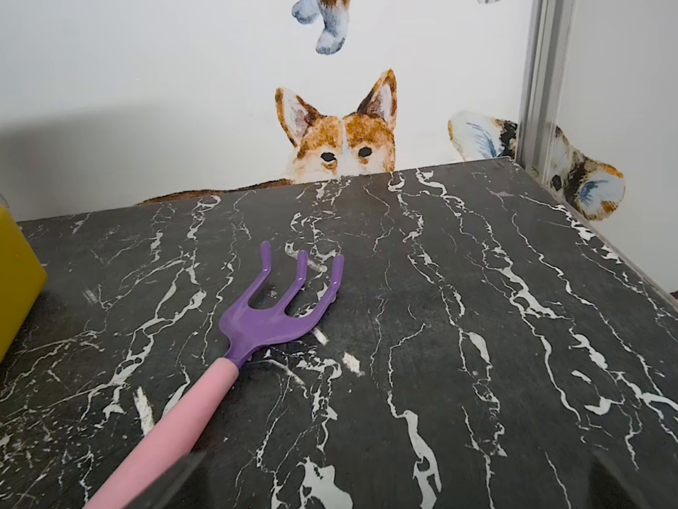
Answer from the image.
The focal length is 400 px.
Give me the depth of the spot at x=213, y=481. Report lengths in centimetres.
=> Approx. 22.3 centimetres
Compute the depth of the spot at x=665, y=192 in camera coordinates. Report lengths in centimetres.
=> Approx. 30.1 centimetres
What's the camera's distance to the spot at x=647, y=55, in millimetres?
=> Approx. 305 millimetres
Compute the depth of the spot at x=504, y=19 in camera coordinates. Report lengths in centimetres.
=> Approx. 45.4 centimetres
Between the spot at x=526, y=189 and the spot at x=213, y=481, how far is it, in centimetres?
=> Approx. 38.5 centimetres
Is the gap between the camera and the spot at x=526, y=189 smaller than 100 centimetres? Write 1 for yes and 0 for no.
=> 1
